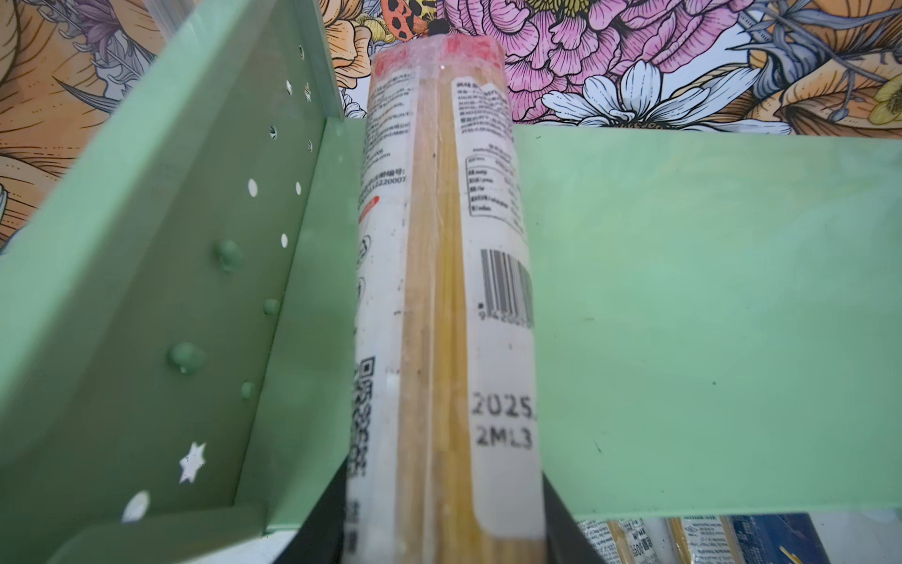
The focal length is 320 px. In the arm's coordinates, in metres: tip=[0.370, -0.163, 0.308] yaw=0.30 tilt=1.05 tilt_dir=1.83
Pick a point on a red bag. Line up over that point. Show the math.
Red bag: at (440, 292)
Where the gripper would land: (437, 455)
Gap right in the image ~ -0.002 m
Gap up in the image ~ 0.029 m
Image right, in the arm's axes = (cos(yaw), sin(yaw)) = (cos(0.30), sin(0.30)) = (0.955, 0.296)
Image up, in the arm's axes = (-sin(yaw), cos(yaw)) = (-0.296, 0.955)
Move = gap right * image right + gap up * image up = -0.002 * (0.955, 0.296) + 0.029 * (-0.296, 0.955) = (-0.010, 0.027) m
Target = tip + move = (0.370, -0.163) + (-0.010, 0.027) = (0.360, -0.136) m
Length of the move = sqrt((-0.010)**2 + 0.027**2) = 0.029 m
Lined up before moving (within 0.02 m)? 0.029 >= 0.02, so no
